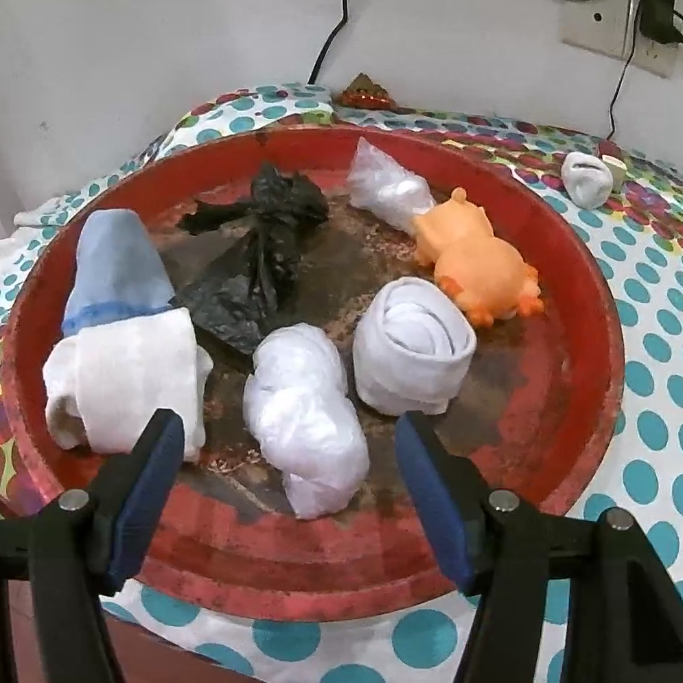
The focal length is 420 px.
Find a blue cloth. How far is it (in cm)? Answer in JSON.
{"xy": [121, 279], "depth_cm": 20.7}
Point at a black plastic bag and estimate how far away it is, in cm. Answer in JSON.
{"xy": [232, 301], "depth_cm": 20.7}
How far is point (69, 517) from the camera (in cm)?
6.5
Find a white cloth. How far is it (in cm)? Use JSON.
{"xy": [415, 344], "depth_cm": 15.4}
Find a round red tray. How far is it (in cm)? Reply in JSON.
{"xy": [533, 412], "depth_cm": 17.0}
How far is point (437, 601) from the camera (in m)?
0.119
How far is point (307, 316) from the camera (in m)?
0.225
